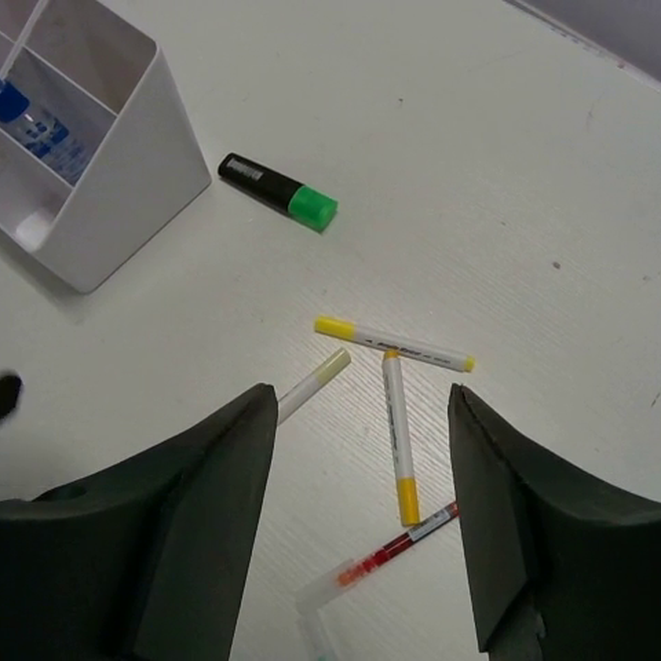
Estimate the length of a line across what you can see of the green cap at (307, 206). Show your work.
Real span ≈ 3.7 cm
Endpoints: (291, 198), (332, 218)
Span in pixels = √((332 − 291)² + (218 − 198)²) = 46 px
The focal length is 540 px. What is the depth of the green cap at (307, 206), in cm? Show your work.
Distance from the camera = focal length × real span / span in pixels = 540 × 3.7 / 46 = 43.4 cm
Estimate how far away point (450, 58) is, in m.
0.51
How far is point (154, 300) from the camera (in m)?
0.42
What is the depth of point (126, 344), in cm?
40.4
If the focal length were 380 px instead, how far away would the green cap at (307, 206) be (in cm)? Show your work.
Distance from the camera = focal length × real span / span in pixels = 380 × 3.7 / 46 = 30.6 cm
